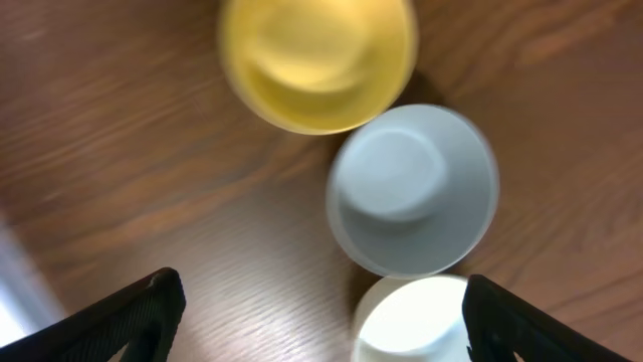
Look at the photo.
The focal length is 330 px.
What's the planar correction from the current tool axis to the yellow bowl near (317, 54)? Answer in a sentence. To line the gripper up with the yellow bowl near (317, 54) in its own frame, it should move 0.002 m to the left and 0.055 m up.
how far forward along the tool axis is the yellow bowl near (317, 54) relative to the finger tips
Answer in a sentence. The gripper's remaining advance to be level with the yellow bowl near (317, 54) is 0.192 m.
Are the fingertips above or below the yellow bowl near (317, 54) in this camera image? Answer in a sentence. The fingertips appear below the yellow bowl near (317, 54) in the camera image.
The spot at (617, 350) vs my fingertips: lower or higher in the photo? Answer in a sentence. The spot at (617, 350) is lower in the photo.
